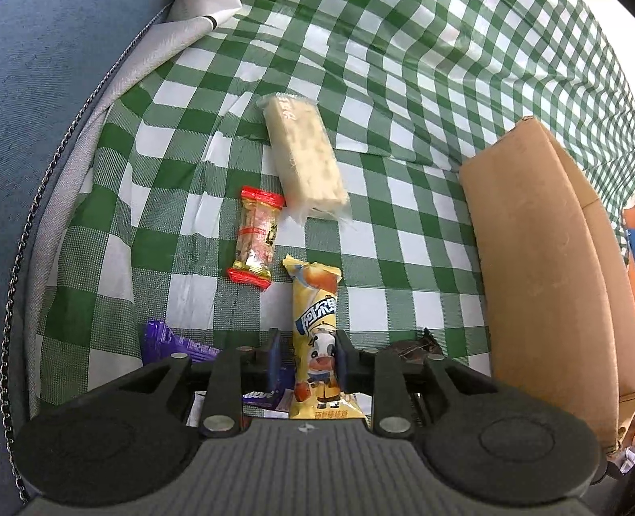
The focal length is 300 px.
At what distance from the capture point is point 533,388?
7.61 inches

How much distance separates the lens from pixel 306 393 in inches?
4.63

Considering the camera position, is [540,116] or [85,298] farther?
[540,116]

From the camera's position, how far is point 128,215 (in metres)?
0.14

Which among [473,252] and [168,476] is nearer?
[168,476]

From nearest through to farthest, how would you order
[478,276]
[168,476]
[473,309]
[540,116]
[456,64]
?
1. [168,476]
2. [473,309]
3. [478,276]
4. [456,64]
5. [540,116]

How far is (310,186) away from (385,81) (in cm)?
26.8

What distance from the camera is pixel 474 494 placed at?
0.04 m

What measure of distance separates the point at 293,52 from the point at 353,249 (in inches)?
9.59

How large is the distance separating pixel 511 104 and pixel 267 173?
516 mm

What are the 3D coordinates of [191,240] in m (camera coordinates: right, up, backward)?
(-0.077, 0.011, -0.171)

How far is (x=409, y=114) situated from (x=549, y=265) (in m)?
0.25

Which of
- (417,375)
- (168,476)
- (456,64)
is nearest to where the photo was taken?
(168,476)

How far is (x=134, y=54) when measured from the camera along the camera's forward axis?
0.17 meters

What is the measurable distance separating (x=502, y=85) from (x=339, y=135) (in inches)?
16.78

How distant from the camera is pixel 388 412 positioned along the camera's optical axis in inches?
2.47

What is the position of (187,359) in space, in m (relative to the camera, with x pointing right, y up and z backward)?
(-0.043, -0.033, -0.087)

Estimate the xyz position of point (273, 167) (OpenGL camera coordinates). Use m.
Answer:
(-0.033, 0.070, -0.221)

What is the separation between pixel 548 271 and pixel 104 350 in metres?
0.32

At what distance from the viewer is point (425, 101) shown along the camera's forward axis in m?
0.37

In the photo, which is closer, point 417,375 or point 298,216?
point 417,375

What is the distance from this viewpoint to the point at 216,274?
170 millimetres

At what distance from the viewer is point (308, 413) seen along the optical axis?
4.52 inches
